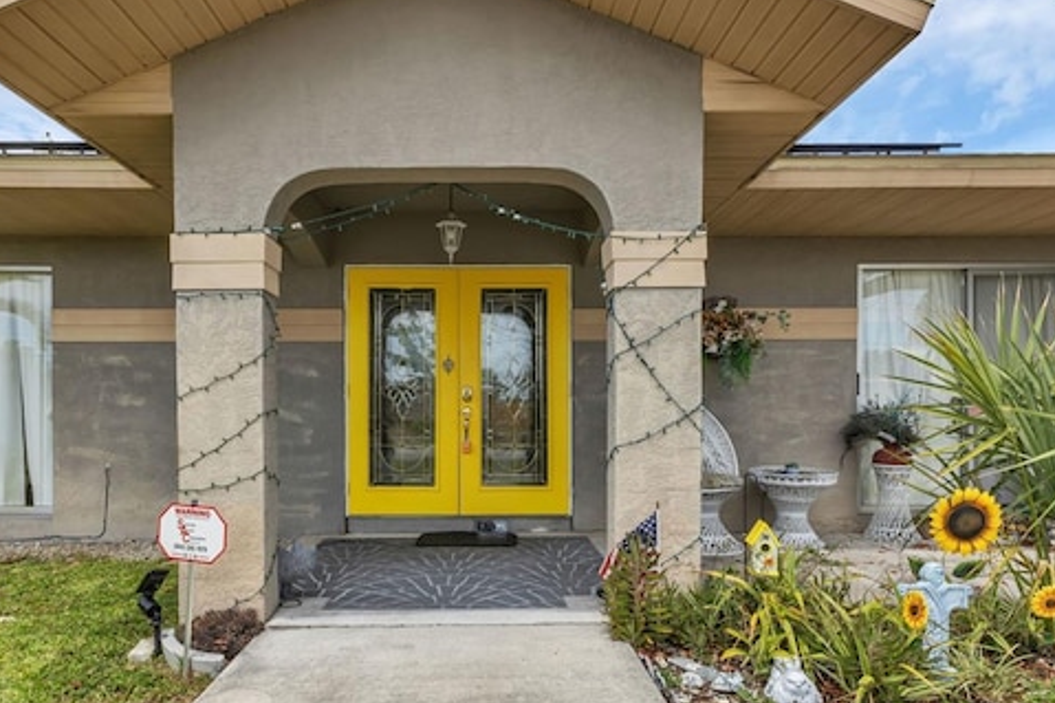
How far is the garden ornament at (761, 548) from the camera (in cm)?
327.0
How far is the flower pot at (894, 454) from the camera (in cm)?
544.9
